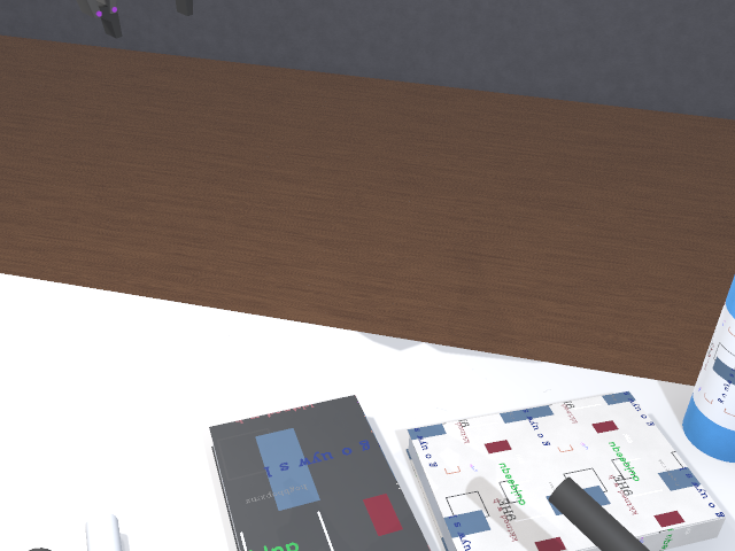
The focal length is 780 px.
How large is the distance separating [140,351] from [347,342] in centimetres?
22.0

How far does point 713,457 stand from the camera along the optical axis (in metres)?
0.730

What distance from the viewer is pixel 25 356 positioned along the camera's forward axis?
0.825 metres

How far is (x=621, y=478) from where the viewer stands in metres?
0.672

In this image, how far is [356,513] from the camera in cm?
63.5

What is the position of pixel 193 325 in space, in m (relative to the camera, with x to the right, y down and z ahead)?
(-0.194, 0.056, 0.876)

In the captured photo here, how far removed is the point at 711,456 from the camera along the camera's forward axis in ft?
2.398

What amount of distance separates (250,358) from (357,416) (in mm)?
161

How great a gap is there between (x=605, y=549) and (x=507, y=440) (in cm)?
21.7

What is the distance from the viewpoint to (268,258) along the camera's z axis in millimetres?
2552

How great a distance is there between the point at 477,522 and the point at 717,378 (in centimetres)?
26.2

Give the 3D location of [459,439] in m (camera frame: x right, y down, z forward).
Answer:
(0.084, 0.149, 0.706)

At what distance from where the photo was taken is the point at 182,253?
2563mm

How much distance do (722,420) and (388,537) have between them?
333 mm

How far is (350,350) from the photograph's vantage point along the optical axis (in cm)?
84.8

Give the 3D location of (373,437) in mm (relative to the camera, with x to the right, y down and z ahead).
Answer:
(6, 147, 705)

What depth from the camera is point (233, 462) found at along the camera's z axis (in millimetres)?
678

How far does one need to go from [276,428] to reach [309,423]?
0.031m
